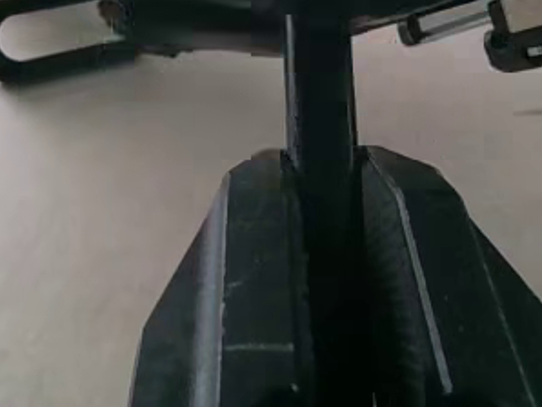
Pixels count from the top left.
Question: Is pixel x=395, y=186 farther from the camera than pixel x=504, y=120?
Answer: no

Question: Tell me how far it is between pixel x=237, y=180 and pixel x=504, y=120. Roughly is fine. Tell me briefly.
Answer: roughly 24cm

Question: How much further away from here is pixel x=37, y=349 than the blue-capped pen located at x=321, y=169? Roughly is fine. Tell me briefly.
Answer: Roughly 11cm.

